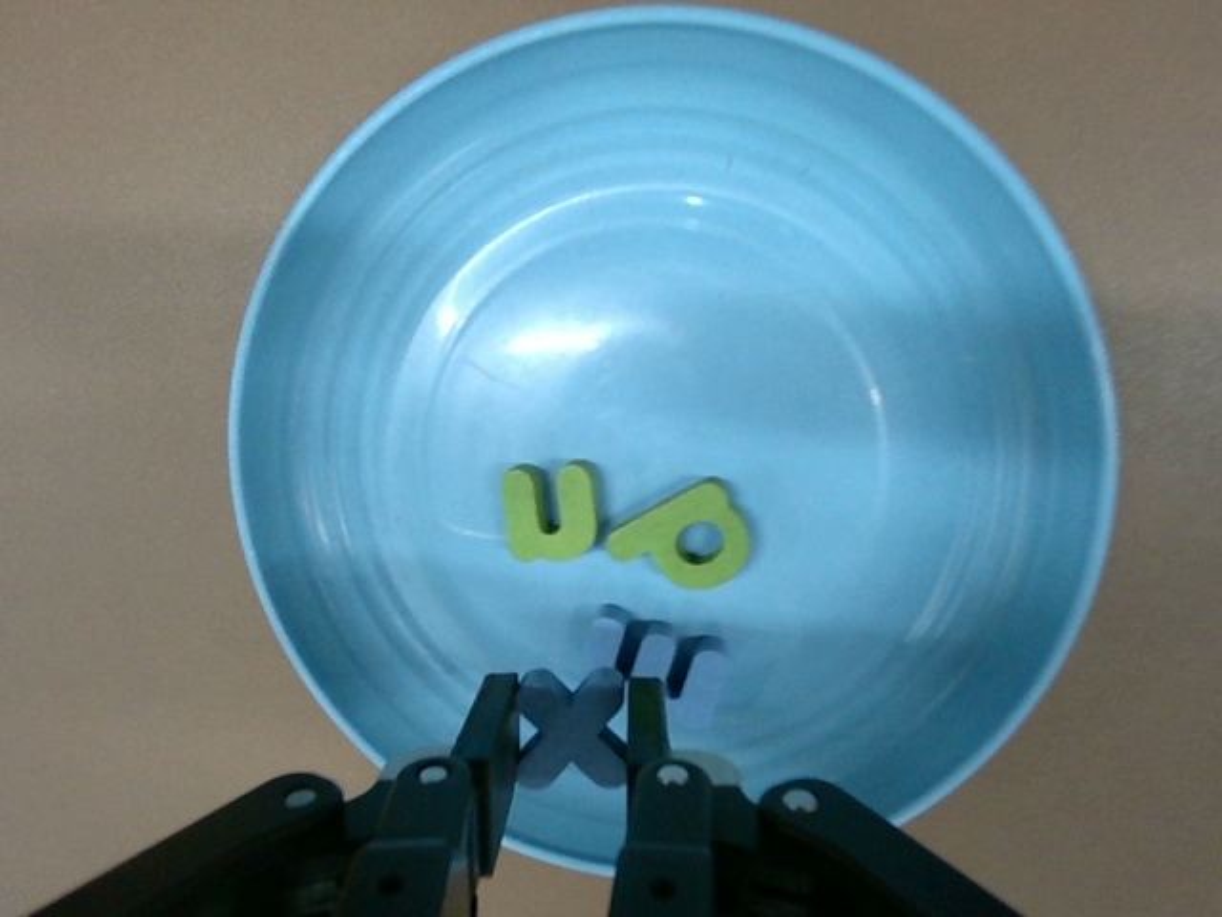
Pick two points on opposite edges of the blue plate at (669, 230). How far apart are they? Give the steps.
Physical span ≈ 19.2 cm
Edge pixels: (238, 356), (1115, 449)
Span in pixels = √((1115 − 238)² + (449 − 356)²) = 882 px
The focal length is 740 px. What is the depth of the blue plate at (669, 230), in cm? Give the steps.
Distance from the camera = focal length × physical span ÷ span in pixels = 740 × 19.2 ÷ 882 = 16.1 cm
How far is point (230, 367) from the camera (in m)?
0.205
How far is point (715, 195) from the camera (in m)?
0.171
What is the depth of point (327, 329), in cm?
18.1
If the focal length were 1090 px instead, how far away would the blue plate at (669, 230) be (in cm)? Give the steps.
Distance from the camera = focal length × physical span ÷ span in pixels = 1090 × 19.2 ÷ 882 = 23.7 cm
